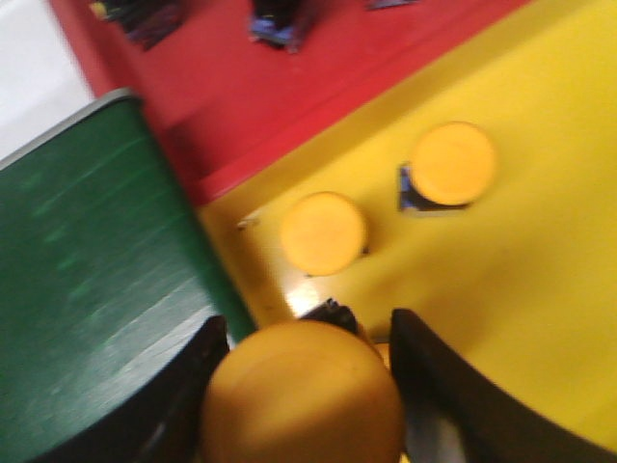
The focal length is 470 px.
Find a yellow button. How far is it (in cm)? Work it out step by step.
Pixel: (324, 226)
Edge pixels: (292, 264), (353, 203)
Apparent span = √((353 - 292)² + (264 - 203)²) = 86 px
Actual span ≈ 3.7 cm
Depth = focal length · actual span / apparent span = 470 · 3.7 / 86 = 20.2 cm
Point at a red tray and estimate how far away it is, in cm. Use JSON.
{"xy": [232, 103], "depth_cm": 29.6}
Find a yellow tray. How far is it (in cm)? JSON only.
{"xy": [511, 275], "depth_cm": 27.3}
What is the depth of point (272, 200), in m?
0.281
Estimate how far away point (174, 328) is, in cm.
21.3
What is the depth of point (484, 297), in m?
0.273
